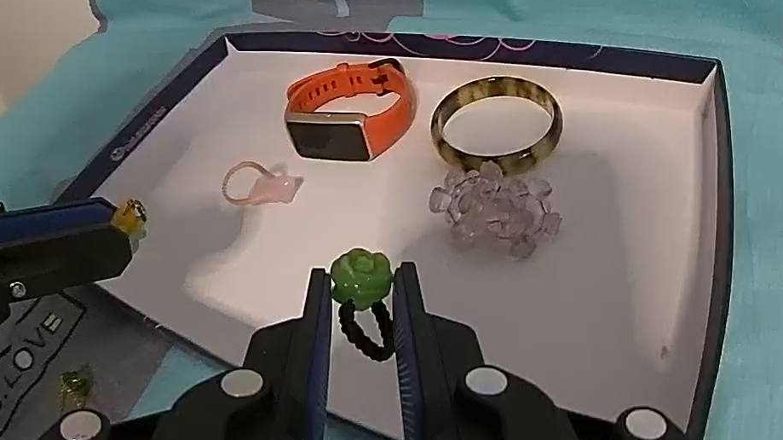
Question: From the camera's point of view, does the green bead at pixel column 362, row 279 need to move closer or farther to get to the orange watch?
Answer: farther

Question: The orange watch wider than 3 cm?
Answer: Yes

Question: On the screen, to get to the orange watch, which vertical direction does the green bead need to take?
Answer: up

